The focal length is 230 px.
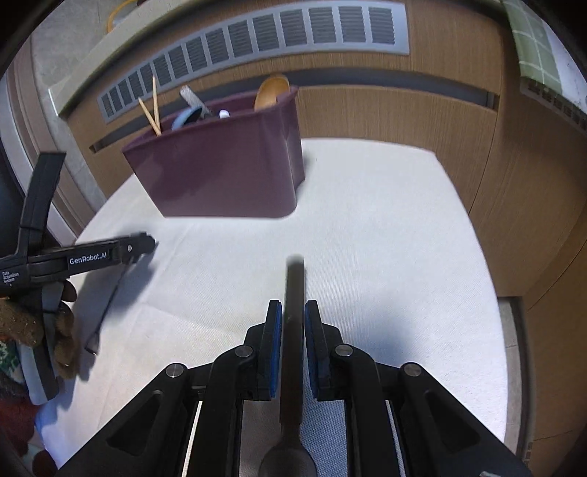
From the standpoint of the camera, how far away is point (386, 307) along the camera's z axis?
13.7cm

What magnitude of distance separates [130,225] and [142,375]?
221mm

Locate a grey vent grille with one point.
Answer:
[257, 40]

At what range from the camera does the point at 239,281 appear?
17.1cm

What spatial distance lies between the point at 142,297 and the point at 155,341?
5.2 centimetres

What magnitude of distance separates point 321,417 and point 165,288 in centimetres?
16.3

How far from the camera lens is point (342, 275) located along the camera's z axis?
16.0 cm

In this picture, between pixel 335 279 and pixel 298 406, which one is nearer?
pixel 298 406

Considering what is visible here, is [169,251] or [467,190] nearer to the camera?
[169,251]

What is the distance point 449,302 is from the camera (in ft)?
0.420

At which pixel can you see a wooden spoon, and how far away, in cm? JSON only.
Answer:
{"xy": [272, 90], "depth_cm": 17.1}

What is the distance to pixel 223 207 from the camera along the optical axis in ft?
0.702

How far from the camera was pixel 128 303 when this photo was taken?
17.1 centimetres

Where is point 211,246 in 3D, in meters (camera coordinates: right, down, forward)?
(-0.075, -0.002, 0.202)

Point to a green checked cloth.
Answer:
[536,44]

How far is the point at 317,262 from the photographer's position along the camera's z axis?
0.171 meters

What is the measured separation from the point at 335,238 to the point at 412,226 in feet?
0.237

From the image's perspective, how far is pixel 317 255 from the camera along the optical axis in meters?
0.176

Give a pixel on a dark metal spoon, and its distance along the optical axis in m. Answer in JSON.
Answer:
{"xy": [294, 330], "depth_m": 0.125}

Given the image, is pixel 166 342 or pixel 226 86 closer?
pixel 166 342

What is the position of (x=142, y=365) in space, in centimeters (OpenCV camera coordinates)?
(-11.6, 9.0, 13.0)
